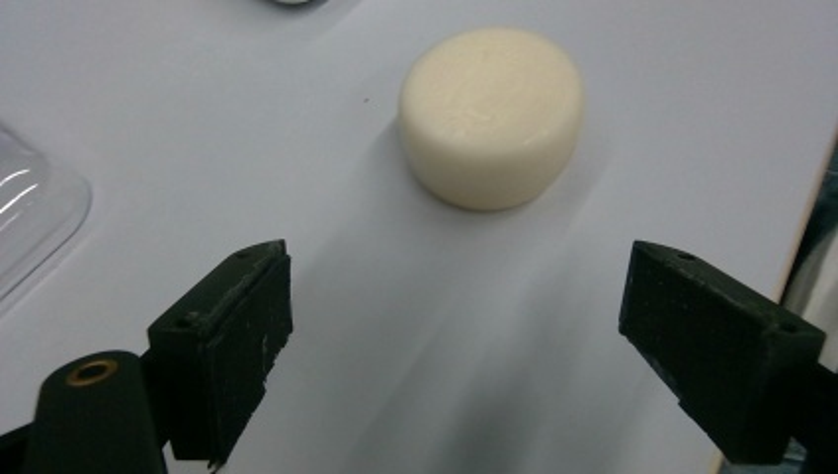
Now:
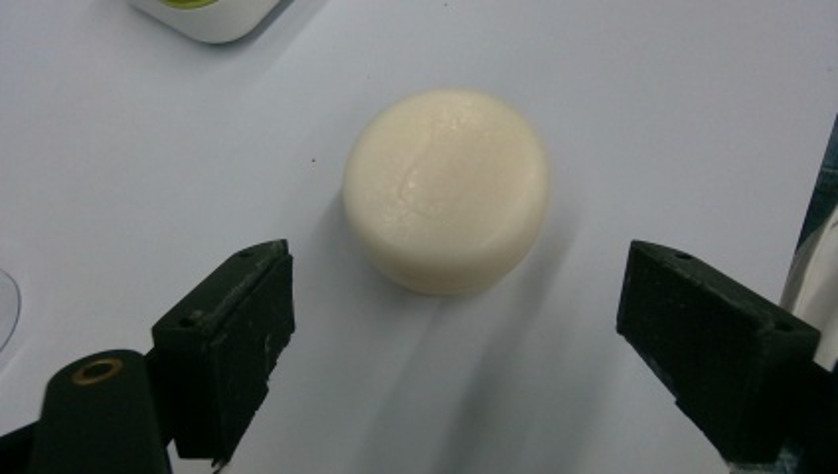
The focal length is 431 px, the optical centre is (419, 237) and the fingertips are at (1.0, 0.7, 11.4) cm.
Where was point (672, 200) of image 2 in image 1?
[690, 161]
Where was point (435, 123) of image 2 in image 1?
[484, 51]
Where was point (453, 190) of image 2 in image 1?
[499, 101]
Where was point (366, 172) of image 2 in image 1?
[423, 86]
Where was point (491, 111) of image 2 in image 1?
[535, 43]
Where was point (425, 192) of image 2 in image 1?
[474, 102]
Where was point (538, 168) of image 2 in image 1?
[575, 91]
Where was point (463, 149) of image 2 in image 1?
[509, 70]
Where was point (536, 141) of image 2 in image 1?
[574, 72]
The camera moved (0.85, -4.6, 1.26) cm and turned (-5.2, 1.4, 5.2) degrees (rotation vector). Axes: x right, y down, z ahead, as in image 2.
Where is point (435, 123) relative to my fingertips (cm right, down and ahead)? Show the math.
In image 1: (484, 51)
Lens distortion: small
Corrected for the turn = (484, 51) rotated by (5.2, -1.4, -5.2) degrees = (456, -2)
Disparity in y = -2 − 123 = -125 px
Pixels from centre = -2 − 237 = -239 px
Depth = (focal length × move down − pixels from centre × move ahead) ÷ disparity = (431 × (-4.6) − (-239) × 1.26) ÷ (-125) = (-1982.6 − (-301.14)) ÷ (-125) = -1681.46 ÷ (-125) = 13.5 cm
Right of the camera = (x − centre x) × depth ÷ focal length = (435 − 419) × 13.5 ÷ 431 = 0.5 cm
Down from the camera = (y − centre y) × depth ÷ focal length = (123 − 237) × 13.5 ÷ 431 = -3.6 cm
From the fingertips = (right, down, depth) − fingertips = (0.5, -3.6, 13.5) − (1.0, 0.7, 11.4) = (-0.5, -4.3, 2.1) cm
Is that point where the fingertips would close? no
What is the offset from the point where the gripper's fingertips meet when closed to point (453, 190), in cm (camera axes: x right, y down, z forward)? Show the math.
In image 1: (499, 101)
Lens distortion: small
Corrected for the turn = (499, 101) rotated by (5.2, -1.4, -5.2) degrees = (476, 51)
Disparity in y = 51 − 190 = -139 px
Pixels from centre = 51 − 237 = -186 px
Depth = (focal length × move down − pixels from centre × move ahead) ÷ disparity = (431 × (-4.6) − (-186) × 1.26) ÷ (-139) = (-1982.6 − (-234.36)) ÷ (-139) = -1748.24 ÷ (-139) = 12.6 cm
Right of the camera = (x − centre x) × depth ÷ focal length = (453 − 419) × 12.6 ÷ 431 = 1.0 cm
Down from the camera = (y − centre y) × depth ÷ focal length = (190 − 237) × 12.6 ÷ 431 = -1.4 cm
From the fingertips = (right, down, depth) − fingertips = (1.0, -1.4, 12.6) − (1.0, 0.7, 11.4) = (0.0, -2.1, 1.2) cm
Is that point where the fingertips would close? no
